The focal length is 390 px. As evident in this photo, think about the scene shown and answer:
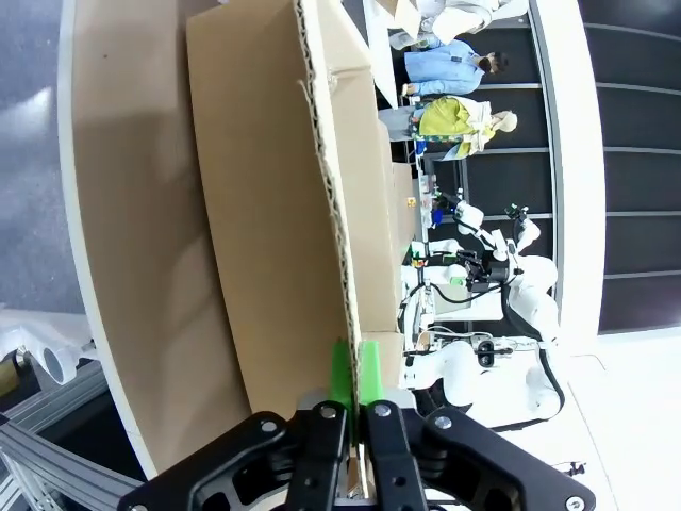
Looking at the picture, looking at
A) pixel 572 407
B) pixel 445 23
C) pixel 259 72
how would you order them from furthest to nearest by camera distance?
pixel 572 407 → pixel 445 23 → pixel 259 72

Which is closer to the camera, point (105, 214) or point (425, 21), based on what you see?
point (105, 214)

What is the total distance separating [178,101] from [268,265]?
133 millimetres

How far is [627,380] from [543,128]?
3.437m

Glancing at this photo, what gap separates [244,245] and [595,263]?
5.479 metres

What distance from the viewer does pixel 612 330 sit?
15.159 feet

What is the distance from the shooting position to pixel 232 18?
0.213 m

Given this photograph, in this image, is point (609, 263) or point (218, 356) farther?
point (609, 263)

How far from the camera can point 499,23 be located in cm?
415.5

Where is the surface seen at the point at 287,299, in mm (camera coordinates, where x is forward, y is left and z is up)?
(245, 34, -25)

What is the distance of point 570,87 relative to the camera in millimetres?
3971

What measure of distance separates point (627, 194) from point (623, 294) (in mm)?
1426

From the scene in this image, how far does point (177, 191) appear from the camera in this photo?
24.1 cm

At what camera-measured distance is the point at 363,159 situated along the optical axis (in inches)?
19.33

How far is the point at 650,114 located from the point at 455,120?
3550 millimetres

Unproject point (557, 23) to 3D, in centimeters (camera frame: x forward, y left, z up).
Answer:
(377.1, -282.1, 308.6)

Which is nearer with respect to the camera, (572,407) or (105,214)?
(105,214)

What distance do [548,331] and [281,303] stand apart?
0.966 meters

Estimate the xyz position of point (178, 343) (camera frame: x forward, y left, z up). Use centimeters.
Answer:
(23.5, 10.6, -5.4)

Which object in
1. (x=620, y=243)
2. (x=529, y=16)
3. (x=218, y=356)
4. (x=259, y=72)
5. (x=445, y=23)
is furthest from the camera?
(x=620, y=243)

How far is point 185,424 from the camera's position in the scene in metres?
0.231

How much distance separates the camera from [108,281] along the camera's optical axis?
0.595 feet

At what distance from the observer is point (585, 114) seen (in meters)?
4.008
